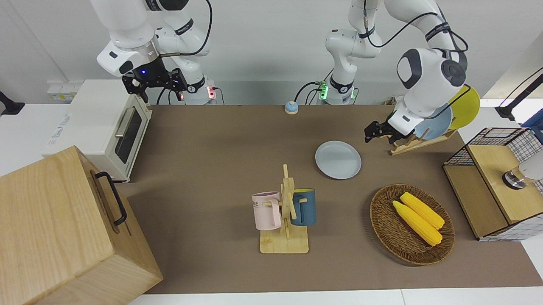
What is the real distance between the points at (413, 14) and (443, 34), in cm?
10.2
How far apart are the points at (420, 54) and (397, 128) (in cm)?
19.8
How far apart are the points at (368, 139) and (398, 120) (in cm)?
17.9
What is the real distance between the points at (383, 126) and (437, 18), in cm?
33.1
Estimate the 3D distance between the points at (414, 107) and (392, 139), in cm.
22.3
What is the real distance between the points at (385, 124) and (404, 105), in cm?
10.2
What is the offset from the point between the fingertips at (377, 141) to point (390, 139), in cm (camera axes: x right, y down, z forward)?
4.4, -0.8, 0.1
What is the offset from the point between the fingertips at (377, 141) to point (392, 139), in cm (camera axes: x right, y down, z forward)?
4.7, -0.7, -1.3
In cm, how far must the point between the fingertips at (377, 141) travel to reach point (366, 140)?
5.4
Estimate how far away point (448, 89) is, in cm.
62.2
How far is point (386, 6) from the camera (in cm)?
78.8
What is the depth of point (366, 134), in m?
0.861
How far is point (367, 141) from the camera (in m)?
0.900
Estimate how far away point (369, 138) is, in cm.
88.4
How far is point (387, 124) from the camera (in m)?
0.812
